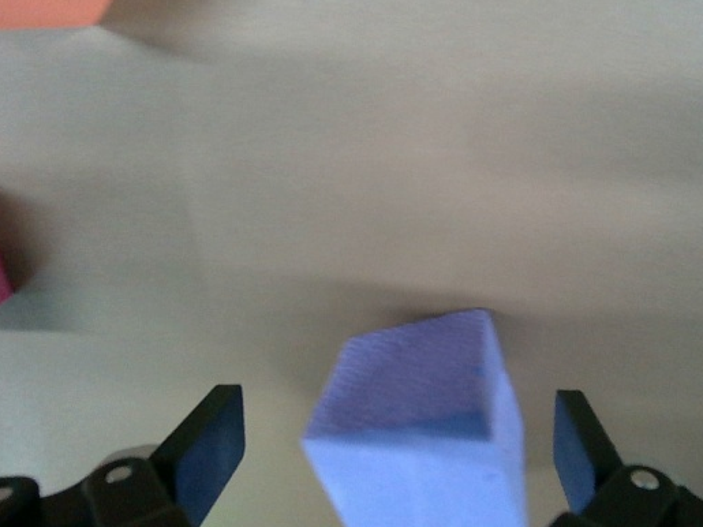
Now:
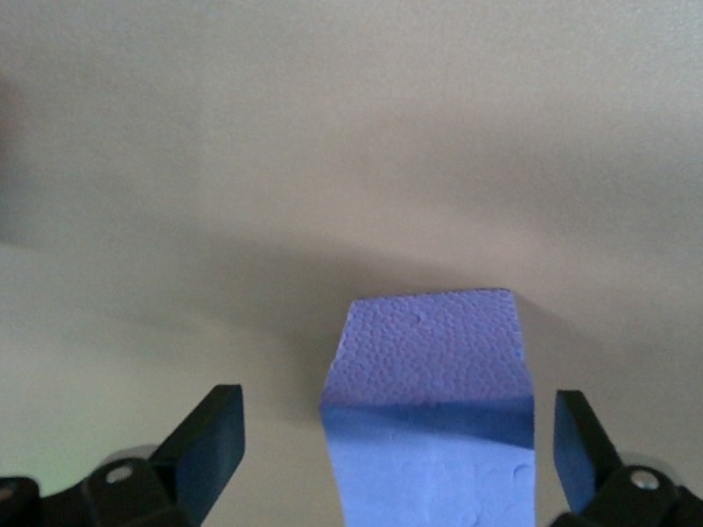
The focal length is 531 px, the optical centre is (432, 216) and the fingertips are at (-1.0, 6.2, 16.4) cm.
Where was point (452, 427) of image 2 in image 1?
[418, 447]
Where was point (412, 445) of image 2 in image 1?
[391, 466]
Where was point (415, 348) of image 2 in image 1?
[390, 376]
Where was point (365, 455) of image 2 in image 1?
[352, 479]
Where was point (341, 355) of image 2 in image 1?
[325, 391]
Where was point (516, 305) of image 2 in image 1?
[489, 322]
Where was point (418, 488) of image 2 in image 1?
[406, 504]
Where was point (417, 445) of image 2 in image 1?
[394, 465]
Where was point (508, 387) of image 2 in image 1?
[463, 403]
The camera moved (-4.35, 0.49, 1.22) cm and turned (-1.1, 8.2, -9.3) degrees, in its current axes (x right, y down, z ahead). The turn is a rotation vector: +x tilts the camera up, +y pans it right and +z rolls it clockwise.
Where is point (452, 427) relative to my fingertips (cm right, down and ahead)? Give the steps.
Match in image 1: (418, 447)
Lens distortion: small
With the camera's turn undone = (418, 447) rotated by (1.1, -8.2, 9.3) degrees = (305, 428)
Parallax in x = 305 - 452 = -147 px
Pixels from centre = 305 - 432 = -127 px
Depth = (focal length × move right - pixels from centre × move ahead) / parallax = (531 × (-4.35) - (-127) × 1.22) / (-147) = (-2309.85 - (-154.94)) / (-147) = -2154.91 / (-147) = 14.7 cm
Right of the camera = (x - centre x) × depth / focal length = (452 - 432) × 14.7 / 531 = 0.6 cm
Down from the camera = (y - centre y) × depth / focal length = (427 - 216) × 14.7 / 531 = 5.8 cm
Offset = (right, down, depth) - fingertips = (0.6, 5.8, 14.7) - (-1.0, 6.2, 16.4) = (1.6, -0.4, -1.7) cm
If I closed now, would that point be between the fingertips? yes
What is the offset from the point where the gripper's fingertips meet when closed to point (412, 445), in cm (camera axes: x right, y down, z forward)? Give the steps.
Match in image 1: (391, 466)
Lens distortion: small
With the camera's turn undone = (391, 466) rotated by (1.1, -8.2, 9.3) degrees = (274, 444)
Parallax in x = 274 - 412 = -138 px
Pixels from centre = 274 - 432 = -158 px
Depth = (focal length × move right - pixels from centre × move ahead) / parallax = (531 × (-4.35) - (-158) × 1.22) / (-138) = (-2309.85 - (-192.76)) / (-138) = -2117.09 / (-138) = 15.3 cm
Right of the camera = (x - centre x) × depth / focal length = (412 - 432) × 15.3 / 531 = -0.6 cm
Down from the camera = (y - centre y) × depth / focal length = (445 - 216) × 15.3 / 531 = 6.6 cm
Offset = (right, down, depth) - fingertips = (-0.6, 6.6, 15.3) - (-1.0, 6.2, 16.4) = (0.4, 0.4, -1.1) cm
If I closed now, would that point be between the fingertips? yes
